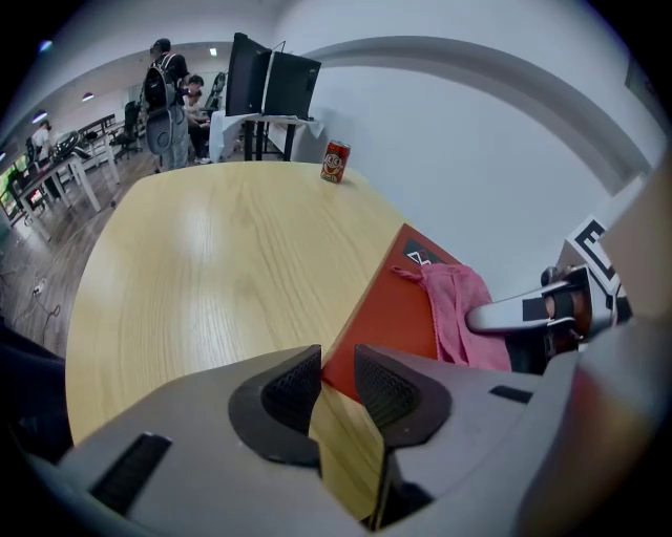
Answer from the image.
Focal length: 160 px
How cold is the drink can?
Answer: I can't tell the can's temperature from a photo.
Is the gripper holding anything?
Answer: The gripper's jaws are open with nothing clearly held between them, though they are close to a red-orange object on the table.
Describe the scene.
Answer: A gripper reaches over a light wooden table with a can near its far edge, and a red-orange box-like object with a pink cloth on it to the right. Another gripper-like device is visible on the right by a white wall. In the background are monitors, tables and several people, one of them standing with a backpack.
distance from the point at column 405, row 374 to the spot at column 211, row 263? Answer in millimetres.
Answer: 196
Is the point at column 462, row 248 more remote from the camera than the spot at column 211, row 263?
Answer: yes
